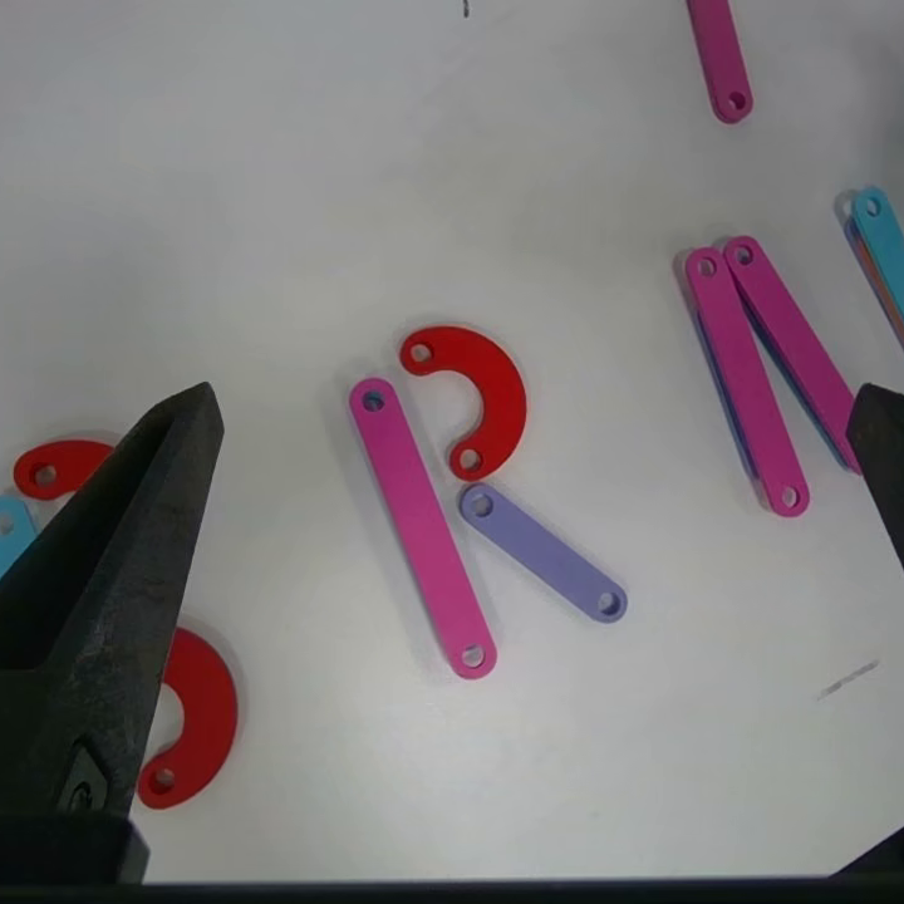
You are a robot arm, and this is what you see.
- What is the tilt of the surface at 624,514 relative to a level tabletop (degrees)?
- 0°.
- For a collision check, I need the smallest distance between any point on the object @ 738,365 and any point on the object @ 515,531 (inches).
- 3 in.
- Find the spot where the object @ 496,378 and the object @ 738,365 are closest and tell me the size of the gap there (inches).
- 4 in.
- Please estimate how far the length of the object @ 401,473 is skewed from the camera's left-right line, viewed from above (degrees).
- 68°.
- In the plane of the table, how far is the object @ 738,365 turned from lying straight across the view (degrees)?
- 70°.
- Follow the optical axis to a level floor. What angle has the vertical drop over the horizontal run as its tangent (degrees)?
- 79°.
